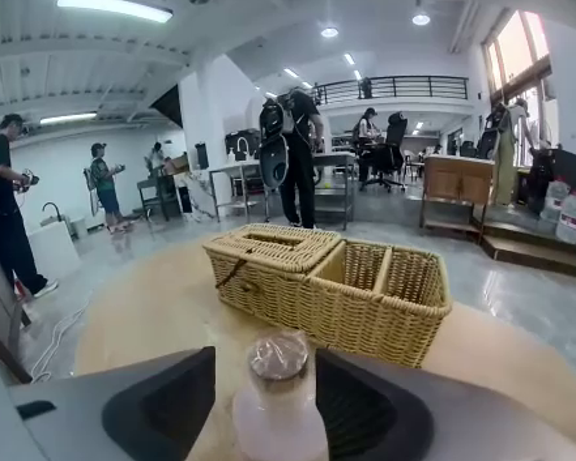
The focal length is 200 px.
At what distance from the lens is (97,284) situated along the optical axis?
3.995 ft

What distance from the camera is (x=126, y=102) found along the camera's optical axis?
327.2cm

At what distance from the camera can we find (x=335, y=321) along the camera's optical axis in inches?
7.92

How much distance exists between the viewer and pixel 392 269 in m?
0.27

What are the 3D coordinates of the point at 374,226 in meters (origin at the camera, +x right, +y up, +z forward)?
(0.986, 0.059, 2.213)

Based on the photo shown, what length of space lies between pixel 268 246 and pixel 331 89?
9.07 m

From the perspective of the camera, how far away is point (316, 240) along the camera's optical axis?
0.28m

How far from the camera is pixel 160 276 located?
406 mm

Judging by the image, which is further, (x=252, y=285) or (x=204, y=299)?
(x=204, y=299)

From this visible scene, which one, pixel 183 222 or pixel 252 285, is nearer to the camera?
pixel 252 285

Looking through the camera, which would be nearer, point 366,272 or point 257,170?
point 366,272

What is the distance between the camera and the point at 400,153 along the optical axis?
261.6 centimetres

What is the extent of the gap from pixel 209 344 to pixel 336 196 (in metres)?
2.36

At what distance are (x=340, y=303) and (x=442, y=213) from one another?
7.672ft

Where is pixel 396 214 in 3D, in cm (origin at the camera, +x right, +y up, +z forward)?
(129.8, 20.9, 227.0)

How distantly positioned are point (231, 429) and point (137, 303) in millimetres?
307

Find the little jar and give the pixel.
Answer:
(280,406)

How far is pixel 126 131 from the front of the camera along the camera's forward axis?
437.7cm
